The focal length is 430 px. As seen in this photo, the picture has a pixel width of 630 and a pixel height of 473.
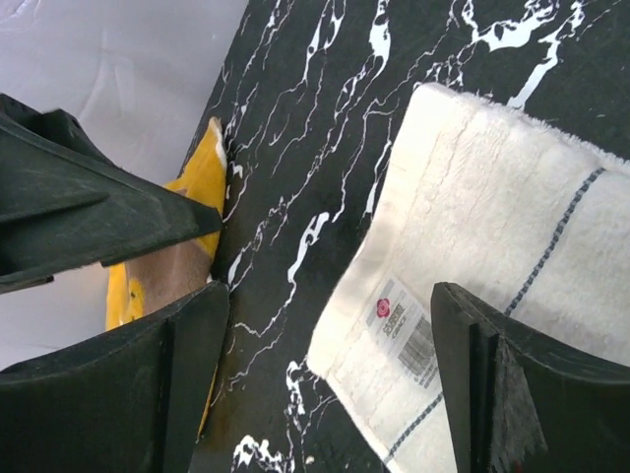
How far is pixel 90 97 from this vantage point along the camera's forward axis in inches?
15.15

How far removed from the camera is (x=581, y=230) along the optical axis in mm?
129

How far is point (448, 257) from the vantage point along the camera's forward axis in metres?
0.17

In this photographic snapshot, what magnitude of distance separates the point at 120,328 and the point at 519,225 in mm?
128

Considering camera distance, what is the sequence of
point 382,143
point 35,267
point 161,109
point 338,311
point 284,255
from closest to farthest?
1. point 35,267
2. point 338,311
3. point 382,143
4. point 284,255
5. point 161,109

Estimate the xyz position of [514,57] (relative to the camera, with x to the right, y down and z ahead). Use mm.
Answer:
(87, -78, 179)

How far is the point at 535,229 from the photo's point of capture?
141 mm

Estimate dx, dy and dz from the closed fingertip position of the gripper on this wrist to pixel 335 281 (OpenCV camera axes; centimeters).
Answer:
(0.7, 0.7, 9.5)

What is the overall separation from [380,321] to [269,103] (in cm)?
20.0

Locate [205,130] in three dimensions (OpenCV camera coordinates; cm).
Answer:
(-9.7, -9.5, 39.3)

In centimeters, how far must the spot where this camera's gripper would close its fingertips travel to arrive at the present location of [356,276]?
5.4

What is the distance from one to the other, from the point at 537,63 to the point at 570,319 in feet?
0.35

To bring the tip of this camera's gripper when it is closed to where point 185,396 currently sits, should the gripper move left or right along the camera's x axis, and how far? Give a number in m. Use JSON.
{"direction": "left", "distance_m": 0.037}

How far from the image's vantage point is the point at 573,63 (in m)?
0.16

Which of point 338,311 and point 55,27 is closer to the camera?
point 338,311

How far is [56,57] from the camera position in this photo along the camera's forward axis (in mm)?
357

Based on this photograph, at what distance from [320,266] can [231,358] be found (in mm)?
111

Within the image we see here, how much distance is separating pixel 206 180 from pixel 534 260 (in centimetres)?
27.1

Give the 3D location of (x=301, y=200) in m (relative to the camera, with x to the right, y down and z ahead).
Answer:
(-0.008, -0.023, 0.276)

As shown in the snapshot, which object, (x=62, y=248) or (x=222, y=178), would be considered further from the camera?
(x=222, y=178)

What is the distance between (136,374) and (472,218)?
0.13m

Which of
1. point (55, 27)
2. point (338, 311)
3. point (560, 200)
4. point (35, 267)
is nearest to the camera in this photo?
point (560, 200)

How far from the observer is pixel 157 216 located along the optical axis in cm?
18.0

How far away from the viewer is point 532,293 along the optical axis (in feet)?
0.47

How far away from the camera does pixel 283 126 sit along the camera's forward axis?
0.30 meters

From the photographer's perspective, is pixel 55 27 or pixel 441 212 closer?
pixel 441 212

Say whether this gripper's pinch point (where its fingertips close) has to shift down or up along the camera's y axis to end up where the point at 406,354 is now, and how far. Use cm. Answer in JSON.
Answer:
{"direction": "down", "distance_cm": 3.1}
